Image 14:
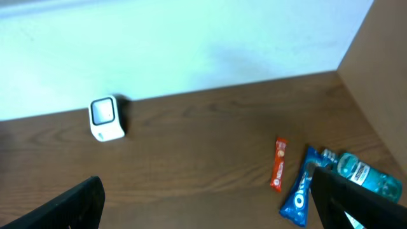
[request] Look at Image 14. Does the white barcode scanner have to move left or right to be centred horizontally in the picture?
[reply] right
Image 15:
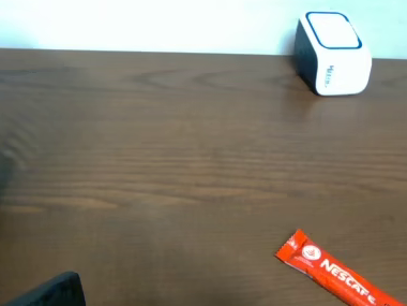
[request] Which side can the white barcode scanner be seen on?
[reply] right
